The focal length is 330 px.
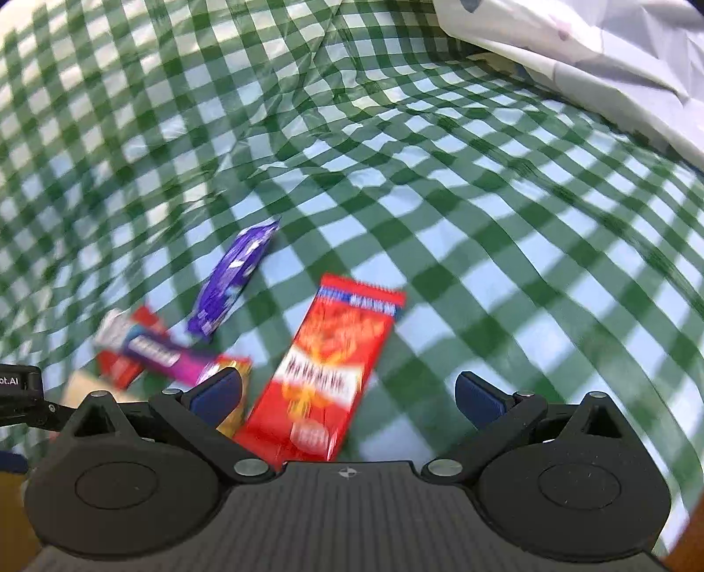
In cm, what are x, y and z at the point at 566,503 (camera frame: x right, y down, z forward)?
(3.8, 3.6, 3.9)

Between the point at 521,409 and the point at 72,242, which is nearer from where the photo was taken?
the point at 521,409

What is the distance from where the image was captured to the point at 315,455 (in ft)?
0.546

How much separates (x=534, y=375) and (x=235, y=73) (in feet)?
1.622

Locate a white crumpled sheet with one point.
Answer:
[594, 53]

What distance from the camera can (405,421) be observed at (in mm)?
174

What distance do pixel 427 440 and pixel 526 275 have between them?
5.33 inches

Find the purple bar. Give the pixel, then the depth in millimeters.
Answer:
[232,282], 252 millimeters

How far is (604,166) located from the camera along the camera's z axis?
26.5 centimetres

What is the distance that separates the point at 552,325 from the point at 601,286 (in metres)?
0.060

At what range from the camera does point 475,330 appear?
7.78 inches

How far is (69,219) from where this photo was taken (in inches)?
13.38

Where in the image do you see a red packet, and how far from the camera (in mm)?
[330, 369], 200 mm

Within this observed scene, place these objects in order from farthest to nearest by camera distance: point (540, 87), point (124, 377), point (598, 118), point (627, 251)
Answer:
1. point (540, 87)
2. point (598, 118)
3. point (124, 377)
4. point (627, 251)

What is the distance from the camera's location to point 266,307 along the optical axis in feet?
0.817

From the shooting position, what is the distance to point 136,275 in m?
0.317

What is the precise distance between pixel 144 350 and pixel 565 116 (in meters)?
0.556

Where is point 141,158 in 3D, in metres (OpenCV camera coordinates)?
(-0.286, -0.189, 0.363)

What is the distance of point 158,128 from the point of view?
357 mm

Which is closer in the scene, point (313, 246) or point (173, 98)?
point (313, 246)
